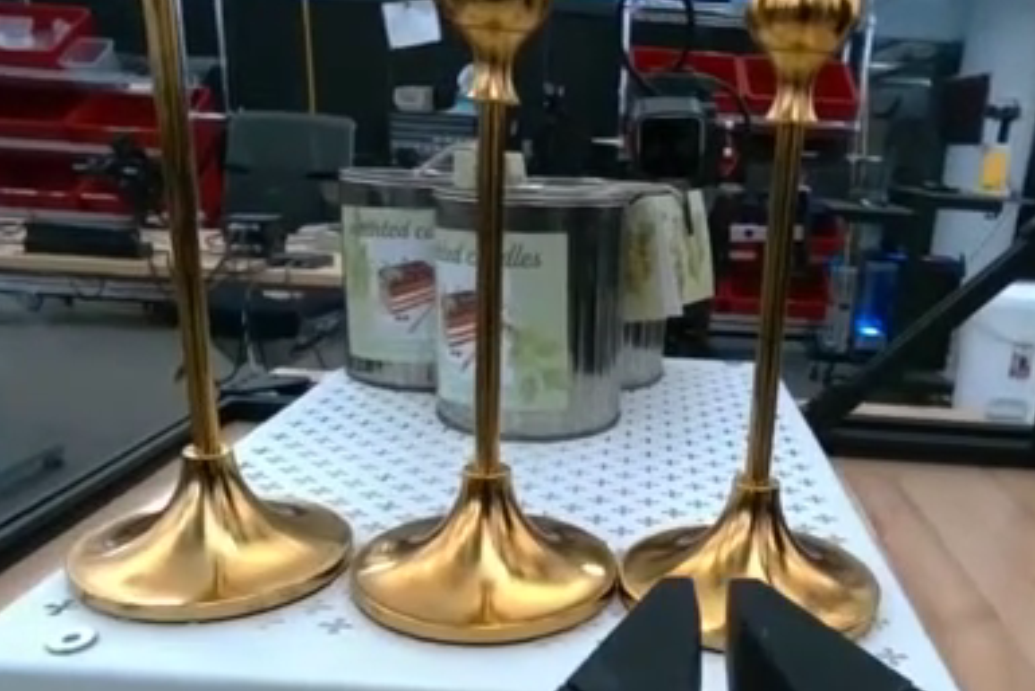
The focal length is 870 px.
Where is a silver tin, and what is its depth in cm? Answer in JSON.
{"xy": [388, 194], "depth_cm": 36.4}
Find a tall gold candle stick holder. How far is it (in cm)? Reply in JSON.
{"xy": [482, 574], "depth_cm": 20.3}
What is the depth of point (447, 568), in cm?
20.5
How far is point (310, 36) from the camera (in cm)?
385.4
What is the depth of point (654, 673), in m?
0.078
